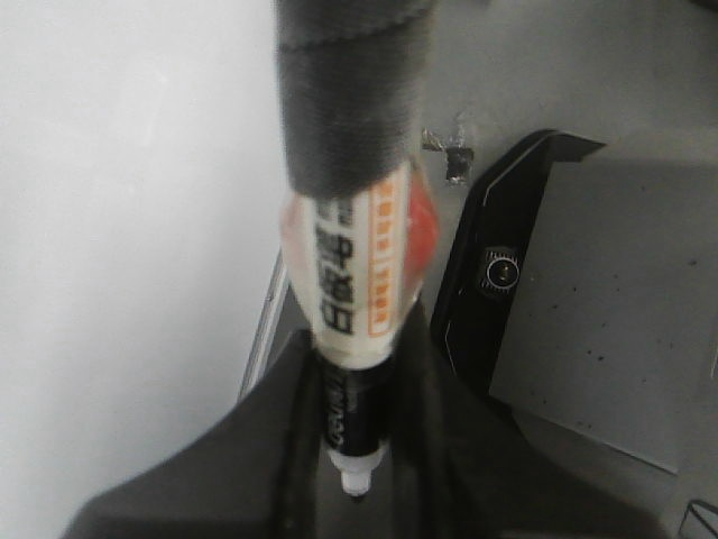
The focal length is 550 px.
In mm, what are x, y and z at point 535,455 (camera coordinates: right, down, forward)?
(25, 30, 78)

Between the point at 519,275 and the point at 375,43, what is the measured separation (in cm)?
82.7

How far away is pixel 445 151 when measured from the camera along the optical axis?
106.5 cm

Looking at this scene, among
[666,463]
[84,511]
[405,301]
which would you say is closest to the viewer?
[84,511]

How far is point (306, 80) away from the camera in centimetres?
7.9

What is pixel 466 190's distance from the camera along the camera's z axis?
1.062 metres

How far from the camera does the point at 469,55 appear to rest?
107.3 centimetres

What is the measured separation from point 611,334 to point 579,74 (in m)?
0.635

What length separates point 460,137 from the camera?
42.02 inches

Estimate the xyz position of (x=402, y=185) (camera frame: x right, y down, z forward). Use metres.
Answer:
(0.007, -0.010, 0.089)

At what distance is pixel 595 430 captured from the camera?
2.007 ft

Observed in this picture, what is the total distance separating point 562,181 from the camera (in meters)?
0.820

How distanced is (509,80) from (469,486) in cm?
109.9

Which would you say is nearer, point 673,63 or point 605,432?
point 605,432

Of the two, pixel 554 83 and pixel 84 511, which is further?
pixel 554 83

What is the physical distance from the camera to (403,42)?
77mm

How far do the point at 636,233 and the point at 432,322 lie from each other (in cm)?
46.7

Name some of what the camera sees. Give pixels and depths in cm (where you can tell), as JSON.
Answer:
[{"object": "board", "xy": [125, 225]}, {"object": "marker", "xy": [359, 271], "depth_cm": 9.4}]
